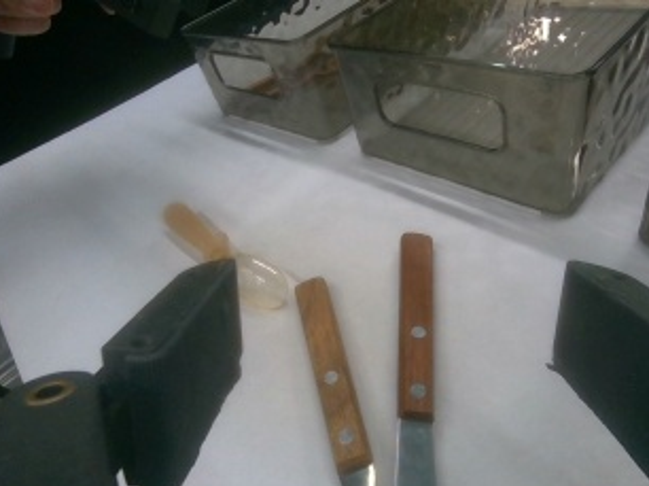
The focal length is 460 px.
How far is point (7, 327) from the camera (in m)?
0.28
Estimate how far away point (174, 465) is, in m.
0.07
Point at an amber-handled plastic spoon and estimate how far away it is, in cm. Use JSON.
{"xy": [261, 279], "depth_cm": 25.4}
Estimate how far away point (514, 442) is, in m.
0.16
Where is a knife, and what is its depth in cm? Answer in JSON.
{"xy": [348, 438], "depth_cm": 16.6}
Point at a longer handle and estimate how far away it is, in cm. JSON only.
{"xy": [416, 249], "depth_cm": 22.7}
